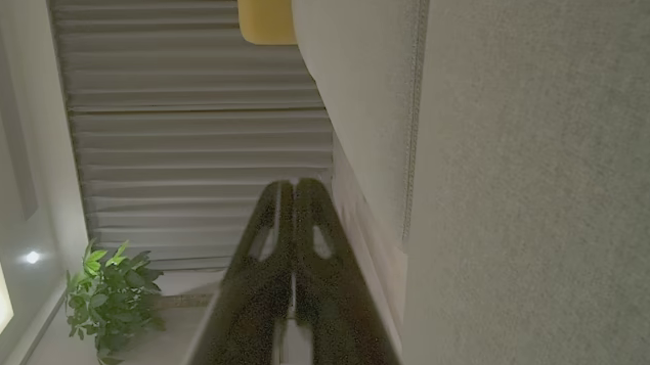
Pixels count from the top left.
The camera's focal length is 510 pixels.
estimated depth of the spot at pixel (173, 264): 4.24 m.
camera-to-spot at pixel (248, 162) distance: 3.98 m.
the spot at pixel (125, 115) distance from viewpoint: 3.72 m.
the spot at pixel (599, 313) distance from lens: 0.19 m.
